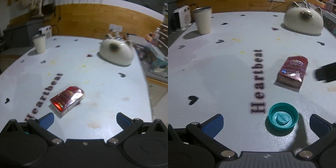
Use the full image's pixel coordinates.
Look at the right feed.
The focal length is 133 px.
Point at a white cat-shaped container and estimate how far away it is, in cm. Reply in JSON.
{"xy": [303, 21], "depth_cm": 47.2}
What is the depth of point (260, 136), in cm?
20.1
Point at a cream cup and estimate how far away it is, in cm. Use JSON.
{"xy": [203, 20], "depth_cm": 42.3}
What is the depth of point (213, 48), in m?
0.388
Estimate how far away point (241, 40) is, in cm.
43.1
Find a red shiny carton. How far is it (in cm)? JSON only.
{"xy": [293, 71], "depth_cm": 28.2}
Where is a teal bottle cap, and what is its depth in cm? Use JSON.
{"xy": [283, 116], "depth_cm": 22.0}
